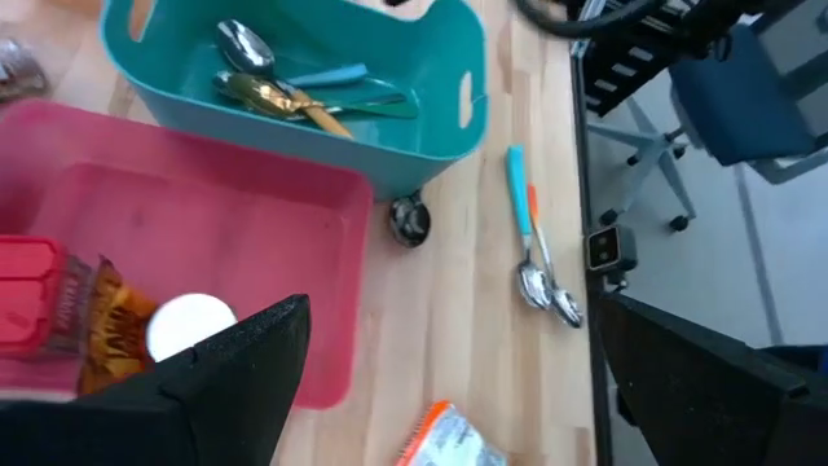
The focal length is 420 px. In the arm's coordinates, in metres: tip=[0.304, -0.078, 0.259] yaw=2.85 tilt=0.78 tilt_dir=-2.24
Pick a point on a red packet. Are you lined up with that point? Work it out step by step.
Red packet: pixel (31, 311)
Spot straight below the gripper: (319, 370)
Offset right in the picture ~ -0.170 m
Offset up in the picture ~ 0.023 m
Picture right, in the arm's axes = (cos(yaw), sin(yaw)) = (cos(2.85), sin(2.85)) = (-0.958, 0.287)
Picture up, in the arm's axes = (-sin(yaw), cos(yaw)) = (-0.287, -0.958)
Move = offset right * picture right + offset up * picture up = -0.170 * (-0.958, 0.287) + 0.023 * (-0.287, -0.958) = (0.156, -0.071) m
New position = tip + move = (0.304, -0.078) + (0.156, -0.071) = (0.460, -0.149) m
Length of the move = sqrt(0.156**2 + (-0.071)**2) = 0.171 m
Lined up (within 0.02 m)? 0.171 >= 0.02, so no
